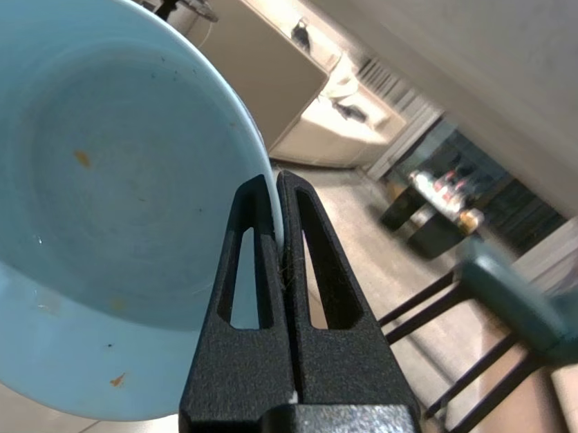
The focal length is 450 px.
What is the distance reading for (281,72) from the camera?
223.0 cm

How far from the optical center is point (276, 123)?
225.7 cm

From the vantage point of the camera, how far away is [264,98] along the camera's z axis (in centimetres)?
226.0

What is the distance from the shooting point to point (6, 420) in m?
0.739

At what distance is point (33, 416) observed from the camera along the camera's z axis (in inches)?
30.70
